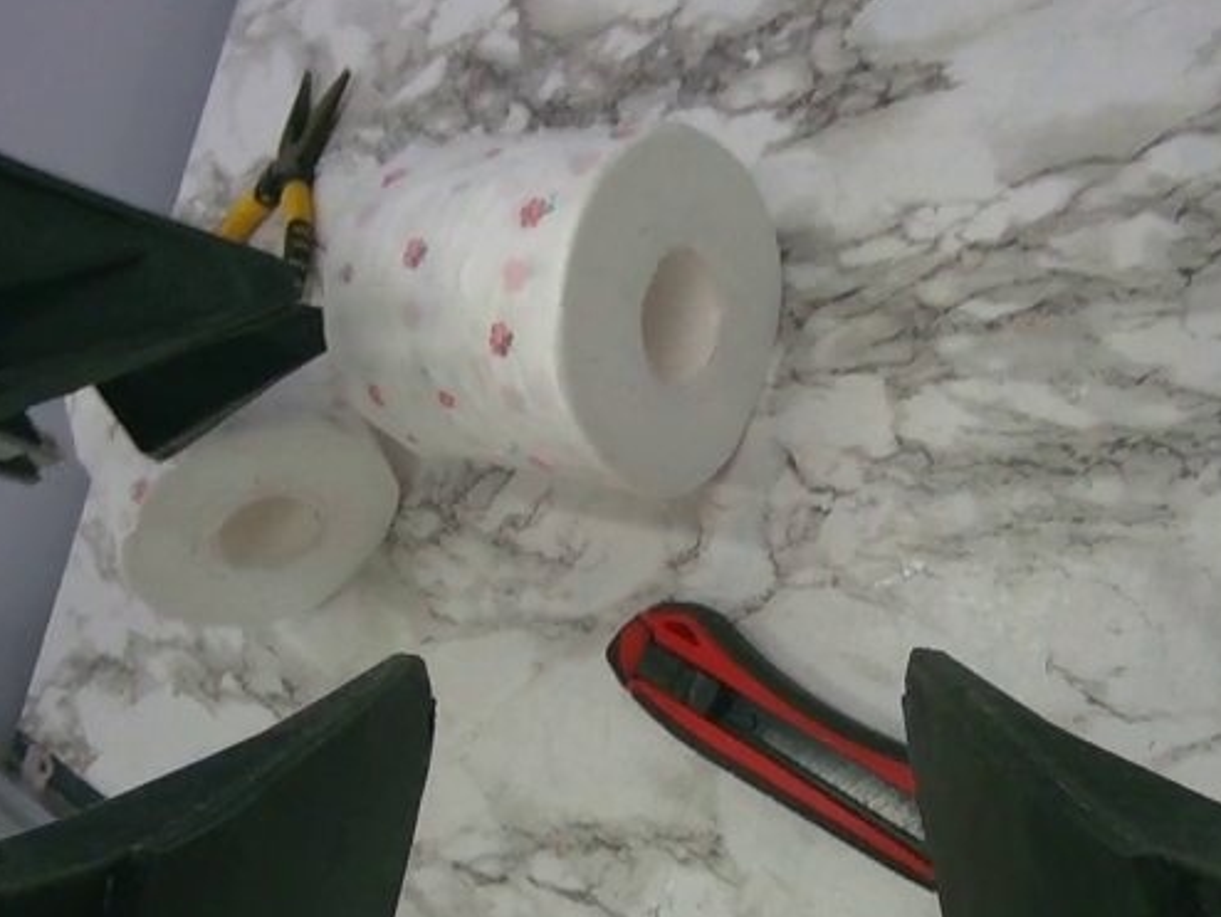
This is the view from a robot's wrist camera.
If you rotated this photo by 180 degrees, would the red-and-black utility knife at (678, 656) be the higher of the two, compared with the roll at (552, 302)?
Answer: Yes.
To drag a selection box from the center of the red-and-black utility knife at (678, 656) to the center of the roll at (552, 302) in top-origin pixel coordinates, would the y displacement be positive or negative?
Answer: Negative.
